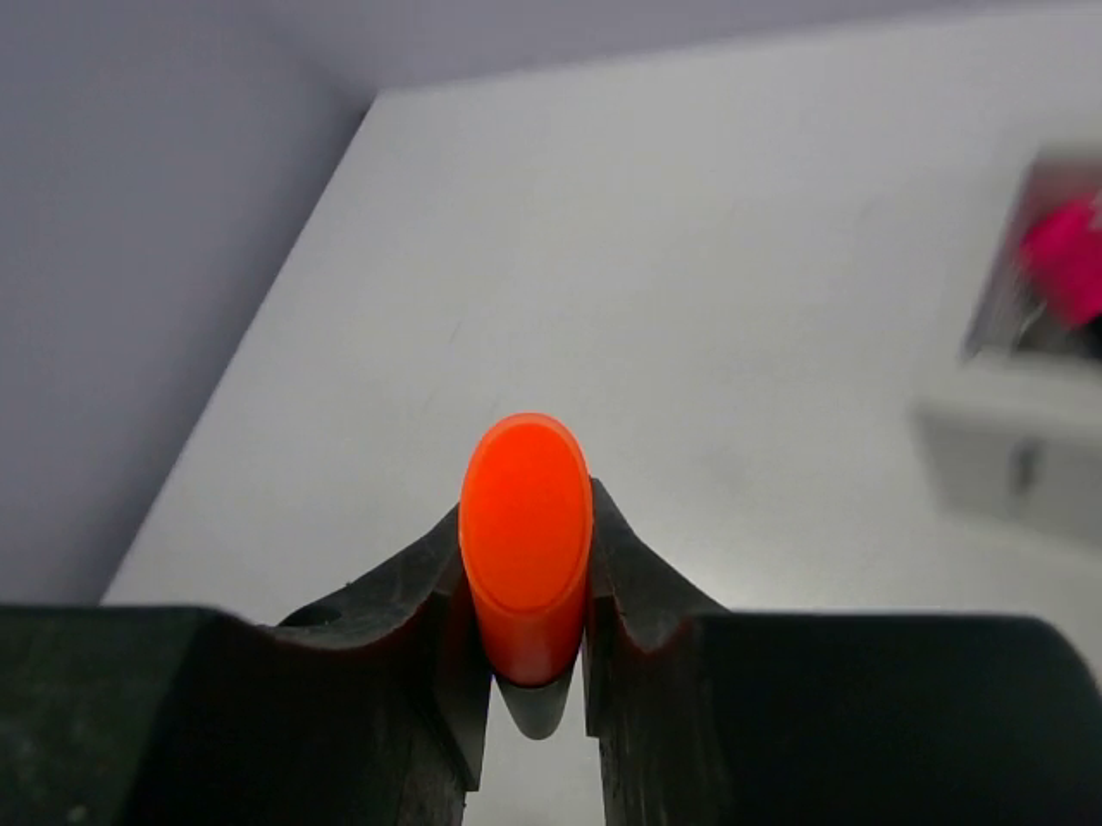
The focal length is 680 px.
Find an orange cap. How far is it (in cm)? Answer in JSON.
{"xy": [526, 499], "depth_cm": 9.1}
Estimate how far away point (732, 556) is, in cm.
34.4
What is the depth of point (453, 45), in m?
0.628
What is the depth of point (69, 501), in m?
0.641
